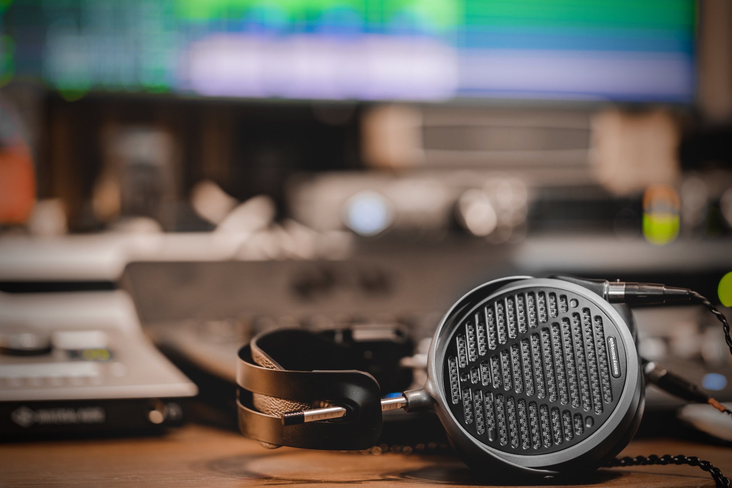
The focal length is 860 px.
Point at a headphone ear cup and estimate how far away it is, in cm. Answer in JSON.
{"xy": [536, 378], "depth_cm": 41.1}
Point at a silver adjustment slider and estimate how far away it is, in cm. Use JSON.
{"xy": [334, 411], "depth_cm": 40.5}
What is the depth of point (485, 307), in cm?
43.0
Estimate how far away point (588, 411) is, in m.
0.405
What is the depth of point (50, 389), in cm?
52.8
